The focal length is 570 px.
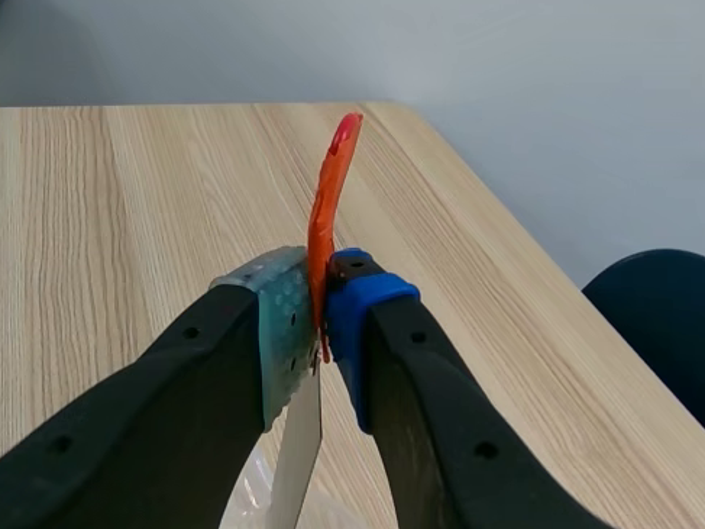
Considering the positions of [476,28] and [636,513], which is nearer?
[636,513]

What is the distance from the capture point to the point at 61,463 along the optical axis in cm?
6.1

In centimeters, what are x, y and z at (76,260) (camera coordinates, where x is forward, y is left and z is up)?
(45.6, 21.9, 0.4)

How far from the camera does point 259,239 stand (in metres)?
0.51

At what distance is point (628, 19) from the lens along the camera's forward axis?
63.4cm

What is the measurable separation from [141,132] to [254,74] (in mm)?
235

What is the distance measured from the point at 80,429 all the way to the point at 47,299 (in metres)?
0.41

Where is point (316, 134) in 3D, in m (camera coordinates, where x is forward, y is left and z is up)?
(0.667, 0.042, 0.153)

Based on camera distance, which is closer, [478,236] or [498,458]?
[498,458]

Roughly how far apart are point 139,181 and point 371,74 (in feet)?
1.17

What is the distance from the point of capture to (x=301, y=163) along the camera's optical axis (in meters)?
0.62

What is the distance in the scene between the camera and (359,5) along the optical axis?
0.70 meters

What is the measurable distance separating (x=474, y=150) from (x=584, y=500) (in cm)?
51.5

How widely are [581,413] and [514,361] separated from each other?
6.4 cm

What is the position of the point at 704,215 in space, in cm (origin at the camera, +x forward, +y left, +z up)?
(76.2, -48.9, 6.8)

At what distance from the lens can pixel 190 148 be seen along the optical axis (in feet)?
1.96

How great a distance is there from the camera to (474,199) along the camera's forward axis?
0.63 m

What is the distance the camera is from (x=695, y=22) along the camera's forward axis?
0.62 m

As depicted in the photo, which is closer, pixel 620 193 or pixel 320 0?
pixel 320 0

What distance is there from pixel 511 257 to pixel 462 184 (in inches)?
4.85

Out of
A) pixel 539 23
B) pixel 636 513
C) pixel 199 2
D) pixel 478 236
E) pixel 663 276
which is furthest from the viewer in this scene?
pixel 199 2

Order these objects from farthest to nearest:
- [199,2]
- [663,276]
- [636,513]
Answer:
[199,2], [663,276], [636,513]

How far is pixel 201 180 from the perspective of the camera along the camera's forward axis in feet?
1.84
